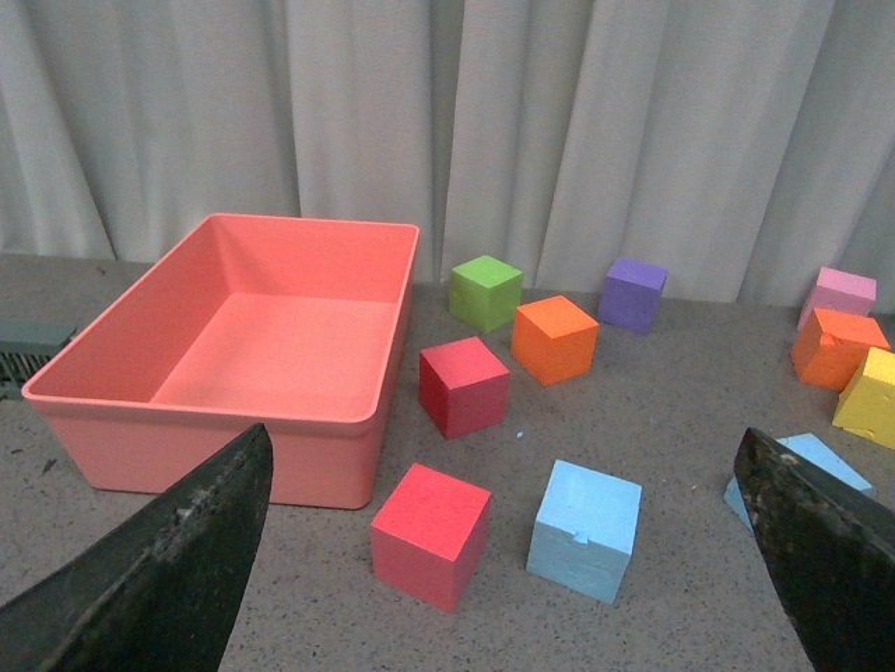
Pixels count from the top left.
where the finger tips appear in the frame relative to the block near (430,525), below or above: above
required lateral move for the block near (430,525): left
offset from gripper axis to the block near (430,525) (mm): 20 left, then 205 down
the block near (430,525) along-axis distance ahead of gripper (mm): 166
